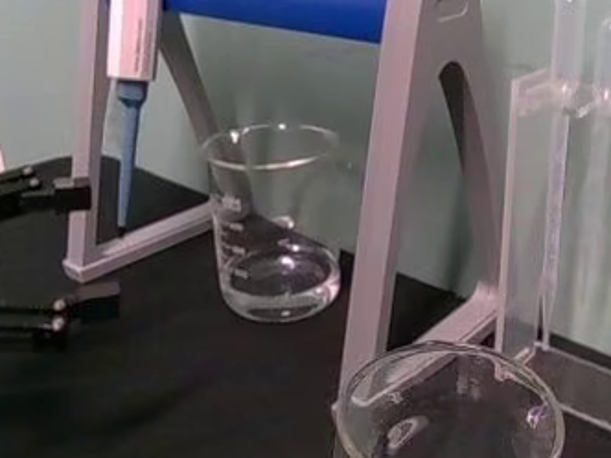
### Please tell me the depth of pixel (118, 247) as seen from the camera.
1. 599 millimetres 2. 2709 millimetres 3. 282 millimetres 4. 1274 millimetres
1. 599 millimetres

### Compute the depth of pixel (43, 240) in camera coordinates.
1. 654 millimetres 2. 372 millimetres
1. 654 millimetres

### How far off is pixel (345, 249) from whoever took this picture?
1. 361 millimetres 2. 597 millimetres 3. 1635 millimetres 4. 988 millimetres
2. 597 millimetres

### Need the closer of pixel (284, 372) and pixel (181, 313) to the camera.
1. pixel (181, 313) 2. pixel (284, 372)
2. pixel (284, 372)

### how far pixel (118, 247) from pixel (345, 249)
1. 179 millimetres 2. 335 millimetres
1. 179 millimetres

### Work out how far pixel (280, 348) is from the camera's viewpoint.
1. 724 millimetres 2. 481 millimetres
2. 481 millimetres

